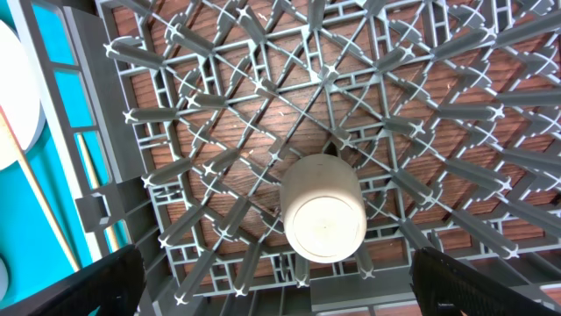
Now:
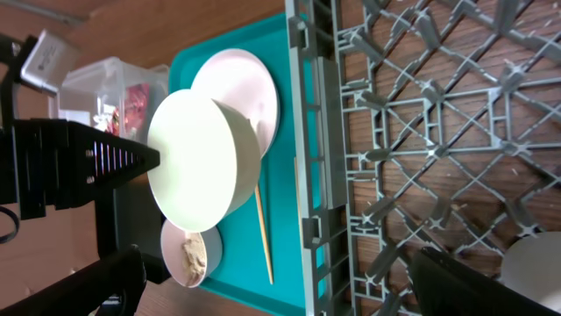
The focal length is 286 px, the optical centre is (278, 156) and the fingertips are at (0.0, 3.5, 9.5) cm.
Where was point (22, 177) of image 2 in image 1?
out of view
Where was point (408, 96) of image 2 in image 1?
[185, 53]
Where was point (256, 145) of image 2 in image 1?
out of view
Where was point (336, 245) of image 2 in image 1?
[142, 219]
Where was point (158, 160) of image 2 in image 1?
out of view
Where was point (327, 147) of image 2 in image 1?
[100, 115]
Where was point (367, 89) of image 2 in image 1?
[140, 47]
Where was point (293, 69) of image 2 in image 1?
[15, 17]
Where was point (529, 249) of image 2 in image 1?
[292, 174]
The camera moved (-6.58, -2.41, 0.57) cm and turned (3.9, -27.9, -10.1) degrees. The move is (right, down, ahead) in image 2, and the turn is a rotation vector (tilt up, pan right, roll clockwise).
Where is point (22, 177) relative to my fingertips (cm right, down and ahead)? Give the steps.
Same point in image 1: out of view, so can't triangulate
Depth by eye ≈ 19.1 cm
Right of the camera ≈ -17.3 cm
Down from the camera ≈ 1.4 cm
Offset = (right, down, depth) − fingertips = (-17.3, 1.4, 19.1) − (0.0, 3.5, 9.5) = (-17.3, -2.1, 9.6) cm
Between the fingers? no
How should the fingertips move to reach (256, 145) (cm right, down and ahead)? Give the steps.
Same point in image 1: out of view, so can't triangulate
Depth by eye ≈ 23.9 cm
Right of the camera = (x − centre x) × depth ÷ focal length = (256 − 278) × 23.9 ÷ 286 = -1.8 cm
Down from the camera = (y − centre y) × depth ÷ focal length = (145 − 156) × 23.9 ÷ 286 = -0.9 cm
Offset = (right, down, depth) − fingertips = (-1.8, -0.9, 23.9) − (0.0, 3.5, 9.5) = (-1.8, -4.4, 14.4) cm
Between the fingers? no
